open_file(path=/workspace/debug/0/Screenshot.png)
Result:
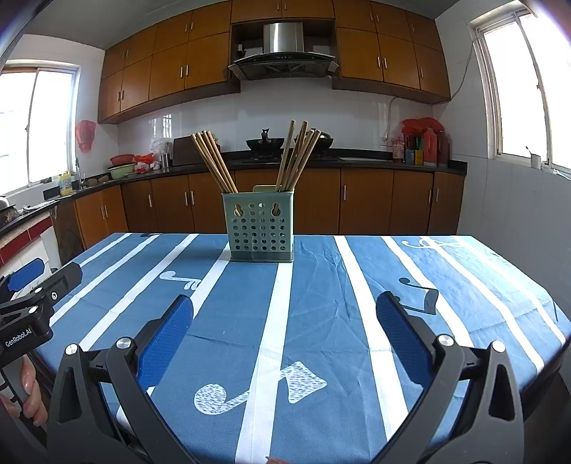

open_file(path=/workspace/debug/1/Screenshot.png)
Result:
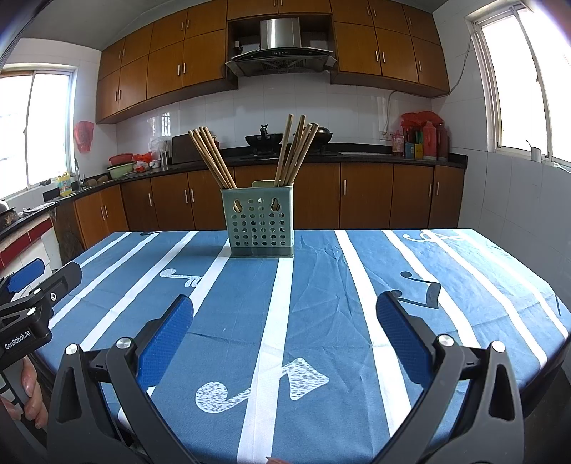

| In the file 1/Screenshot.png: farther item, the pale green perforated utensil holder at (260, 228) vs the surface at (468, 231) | surface at (468, 231) |
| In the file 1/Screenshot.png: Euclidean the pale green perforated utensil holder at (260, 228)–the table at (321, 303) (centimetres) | 18 |
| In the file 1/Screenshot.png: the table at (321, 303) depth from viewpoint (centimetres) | 29 |
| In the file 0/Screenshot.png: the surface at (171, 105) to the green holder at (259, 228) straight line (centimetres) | 218 |
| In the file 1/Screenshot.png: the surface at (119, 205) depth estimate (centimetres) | 154 |
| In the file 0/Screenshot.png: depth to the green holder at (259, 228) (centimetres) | 40 |
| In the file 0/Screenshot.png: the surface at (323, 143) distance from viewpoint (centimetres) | 157 |
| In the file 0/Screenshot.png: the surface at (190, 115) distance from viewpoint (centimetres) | 183 |
